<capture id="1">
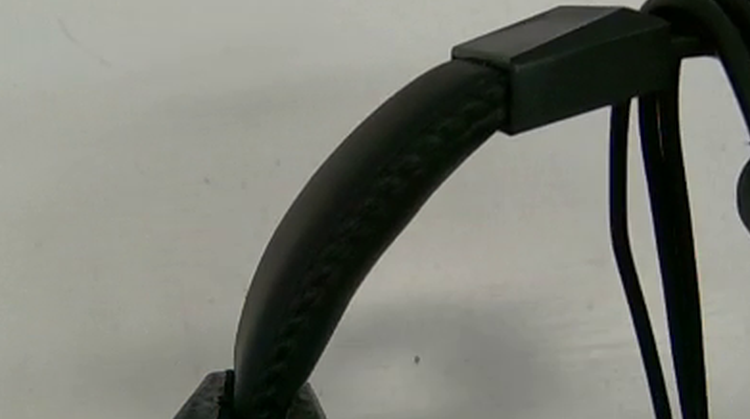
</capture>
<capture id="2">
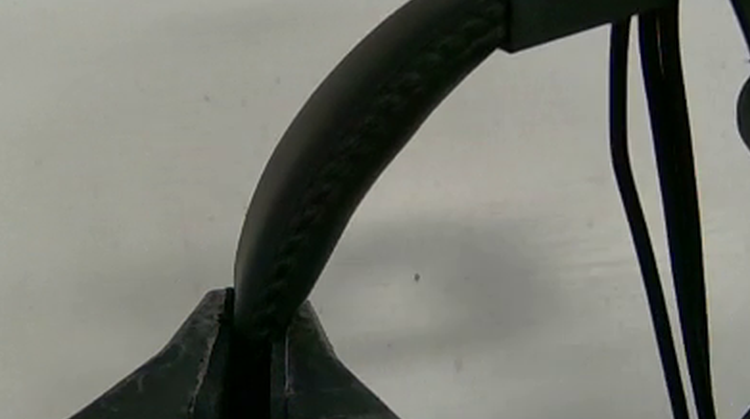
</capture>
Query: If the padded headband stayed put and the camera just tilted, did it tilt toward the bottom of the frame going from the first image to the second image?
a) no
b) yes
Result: b) yes
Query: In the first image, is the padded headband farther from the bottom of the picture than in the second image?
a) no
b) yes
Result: a) no
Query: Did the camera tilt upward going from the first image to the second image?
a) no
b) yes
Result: a) no
